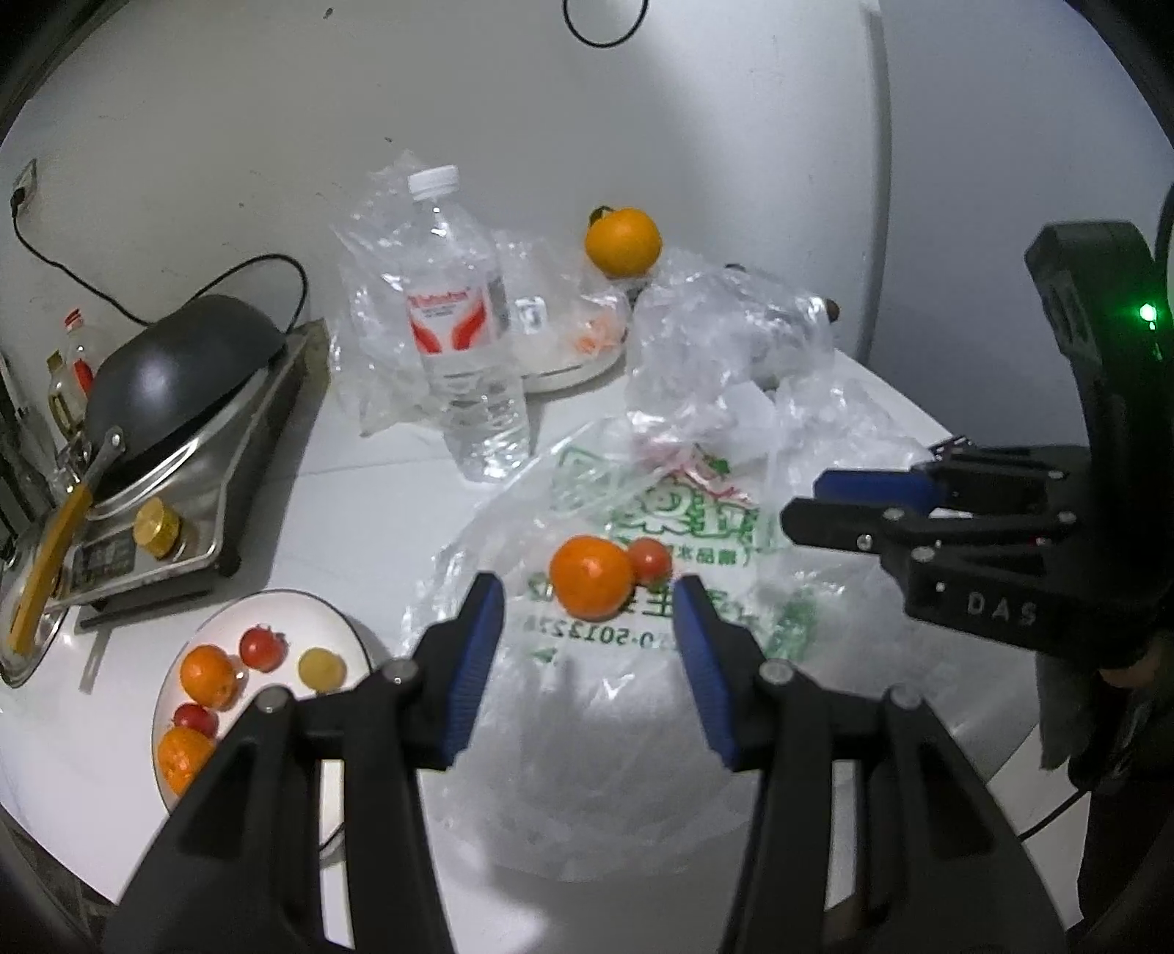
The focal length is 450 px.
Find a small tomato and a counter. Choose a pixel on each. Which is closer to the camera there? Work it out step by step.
Small tomato: pixel (650, 560), depth ≈ 24.0 cm
Counter: pixel (367, 506), depth ≈ 33.2 cm
Comparison: 24.0 < 33.2
Answer: small tomato
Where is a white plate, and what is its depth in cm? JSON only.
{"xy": [344, 632], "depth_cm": 20.7}
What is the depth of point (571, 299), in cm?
39.8
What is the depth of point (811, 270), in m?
0.688
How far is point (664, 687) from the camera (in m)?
0.203
